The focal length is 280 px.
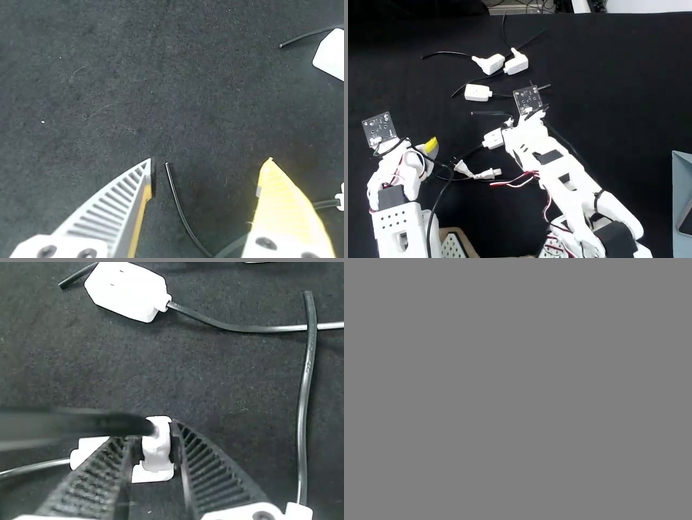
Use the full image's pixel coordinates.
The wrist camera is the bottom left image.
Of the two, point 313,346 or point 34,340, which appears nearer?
point 313,346

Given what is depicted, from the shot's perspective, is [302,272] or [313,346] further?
[302,272]

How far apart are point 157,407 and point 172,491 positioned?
0.162 feet

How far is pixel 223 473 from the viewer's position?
0.095 meters

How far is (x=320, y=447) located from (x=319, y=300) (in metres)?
0.097

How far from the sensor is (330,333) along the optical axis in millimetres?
175

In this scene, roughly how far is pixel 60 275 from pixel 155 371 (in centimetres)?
11.1

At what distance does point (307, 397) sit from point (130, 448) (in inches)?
4.25

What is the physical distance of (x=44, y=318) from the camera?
20.5 centimetres

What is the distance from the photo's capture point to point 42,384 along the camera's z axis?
18.7 cm

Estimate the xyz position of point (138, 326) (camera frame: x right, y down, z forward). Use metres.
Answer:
(-0.023, -0.044, 0.193)

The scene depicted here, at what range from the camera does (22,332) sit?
20.3cm

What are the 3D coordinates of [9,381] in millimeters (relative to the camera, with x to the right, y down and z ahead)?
(-109, -6, 191)

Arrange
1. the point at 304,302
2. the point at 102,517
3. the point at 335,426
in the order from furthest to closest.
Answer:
1. the point at 304,302
2. the point at 335,426
3. the point at 102,517

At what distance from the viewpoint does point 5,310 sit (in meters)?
0.212

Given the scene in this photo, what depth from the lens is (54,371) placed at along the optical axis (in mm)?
189

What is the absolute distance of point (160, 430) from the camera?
12.3 cm

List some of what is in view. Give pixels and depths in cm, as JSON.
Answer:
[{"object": "white connector", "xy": [156, 449], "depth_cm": 12.1}]
